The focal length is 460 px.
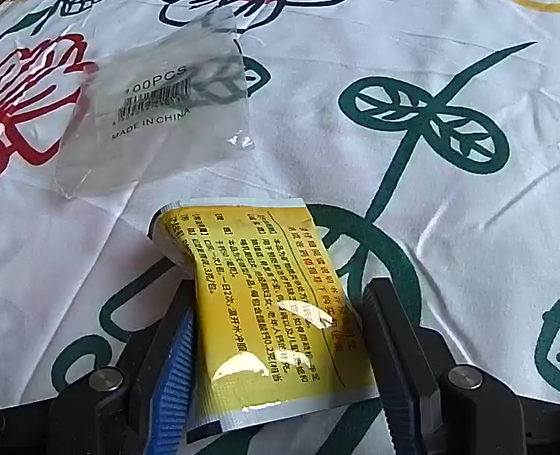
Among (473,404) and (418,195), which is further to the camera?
(418,195)

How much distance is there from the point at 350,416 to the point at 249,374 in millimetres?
30

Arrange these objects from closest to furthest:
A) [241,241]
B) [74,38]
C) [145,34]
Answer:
[241,241] < [145,34] < [74,38]

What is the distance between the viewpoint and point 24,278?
161 millimetres

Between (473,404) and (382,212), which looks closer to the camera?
(473,404)

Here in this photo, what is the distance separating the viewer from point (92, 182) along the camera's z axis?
0.594 ft

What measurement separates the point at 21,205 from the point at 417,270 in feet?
0.549

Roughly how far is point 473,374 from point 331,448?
4.5cm

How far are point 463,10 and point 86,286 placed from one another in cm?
20.9

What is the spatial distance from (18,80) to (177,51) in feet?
0.417

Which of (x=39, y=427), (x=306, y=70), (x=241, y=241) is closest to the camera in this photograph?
(x=39, y=427)

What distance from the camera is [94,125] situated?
0.203 m

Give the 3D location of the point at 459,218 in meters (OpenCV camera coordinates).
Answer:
(0.055, -0.002, 0.134)

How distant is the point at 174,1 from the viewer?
26.7 centimetres

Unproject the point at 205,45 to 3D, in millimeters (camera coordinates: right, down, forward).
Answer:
(-39, -92, 220)

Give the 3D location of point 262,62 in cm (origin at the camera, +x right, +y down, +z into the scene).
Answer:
(-0.8, -7.5, 20.1)

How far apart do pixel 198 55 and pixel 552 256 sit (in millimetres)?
182

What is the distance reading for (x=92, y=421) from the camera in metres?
0.070

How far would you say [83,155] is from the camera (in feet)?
0.630

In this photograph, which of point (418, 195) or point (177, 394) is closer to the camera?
point (177, 394)

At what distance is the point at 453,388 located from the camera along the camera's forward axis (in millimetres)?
77

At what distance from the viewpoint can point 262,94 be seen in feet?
0.612

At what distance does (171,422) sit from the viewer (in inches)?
3.32
